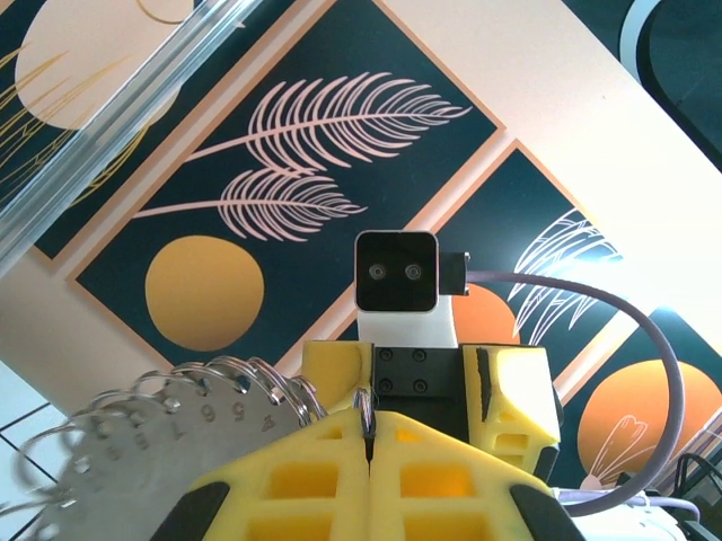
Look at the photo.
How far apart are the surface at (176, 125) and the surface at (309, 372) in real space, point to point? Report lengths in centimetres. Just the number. 61.5
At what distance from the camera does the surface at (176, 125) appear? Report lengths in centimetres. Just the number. 65.8
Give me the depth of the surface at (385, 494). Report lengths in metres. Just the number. 0.062
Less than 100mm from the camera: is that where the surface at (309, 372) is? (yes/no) No.
